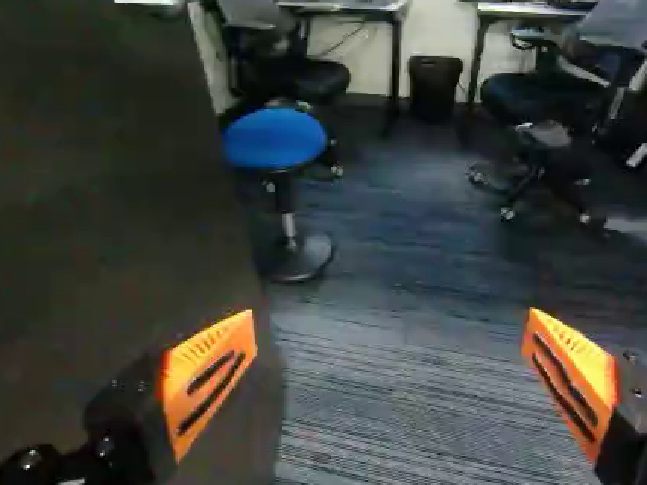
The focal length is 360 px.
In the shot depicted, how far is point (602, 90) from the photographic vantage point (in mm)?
1354

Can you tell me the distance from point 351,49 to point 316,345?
7.567ft

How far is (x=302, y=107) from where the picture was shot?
173.9cm

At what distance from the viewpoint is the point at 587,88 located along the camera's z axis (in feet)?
4.57

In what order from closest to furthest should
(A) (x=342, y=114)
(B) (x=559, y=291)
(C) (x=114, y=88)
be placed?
(C) (x=114, y=88) → (B) (x=559, y=291) → (A) (x=342, y=114)

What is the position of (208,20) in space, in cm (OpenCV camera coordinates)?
(-70.1, -139.1, 237.5)

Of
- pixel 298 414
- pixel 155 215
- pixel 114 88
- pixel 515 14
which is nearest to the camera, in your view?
pixel 114 88

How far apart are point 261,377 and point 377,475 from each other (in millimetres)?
394

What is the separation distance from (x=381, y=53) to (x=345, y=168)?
1.12 m

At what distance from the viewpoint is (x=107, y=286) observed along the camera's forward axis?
0.37 m

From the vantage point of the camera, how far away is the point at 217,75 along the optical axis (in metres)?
2.55

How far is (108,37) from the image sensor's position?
352mm

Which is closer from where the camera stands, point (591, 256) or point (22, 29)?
point (22, 29)

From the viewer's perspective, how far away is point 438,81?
234.0 centimetres

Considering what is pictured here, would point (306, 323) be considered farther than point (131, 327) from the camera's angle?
Yes

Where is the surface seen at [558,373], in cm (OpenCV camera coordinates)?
(9.7, 5.4, 13.7)

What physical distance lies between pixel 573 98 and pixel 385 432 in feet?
4.77

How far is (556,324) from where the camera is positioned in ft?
0.47

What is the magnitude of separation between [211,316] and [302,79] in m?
1.43

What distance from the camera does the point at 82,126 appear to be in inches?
13.04

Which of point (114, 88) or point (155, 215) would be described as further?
point (155, 215)

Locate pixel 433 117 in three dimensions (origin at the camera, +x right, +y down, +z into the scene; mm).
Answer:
(800, -907, 2518)

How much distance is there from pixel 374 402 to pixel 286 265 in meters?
0.59
